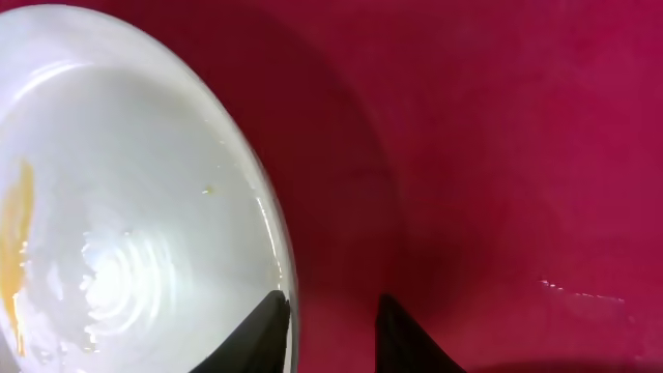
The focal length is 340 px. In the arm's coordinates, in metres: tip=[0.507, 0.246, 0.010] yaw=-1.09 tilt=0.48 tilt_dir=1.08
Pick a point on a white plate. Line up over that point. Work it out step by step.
White plate: pixel (139, 208)
Going straight down, the gripper lands at: (340, 291)
Offset right in the picture ≈ -0.064 m
Offset up in the picture ≈ 0.027 m
Picture right, in the arm's axes = (cos(yaw), sin(yaw)) = (cos(-1.09), sin(-1.09)) = (0.462, -0.887)
Picture up, in the arm's axes = (-sin(yaw), cos(yaw)) = (0.887, 0.462)
Move = offset right × picture right + offset up × picture up = -0.064 × (0.462, -0.887) + 0.027 × (0.887, 0.462) = (-0.006, 0.069) m
Goal = tip + move = (0.507, 0.246) + (-0.006, 0.069) = (0.501, 0.315) m
Distance to move = √((-0.006)² + 0.069²) = 0.069 m
Lined up already (within 0.02 m)? 0.069 ≥ 0.02, so no
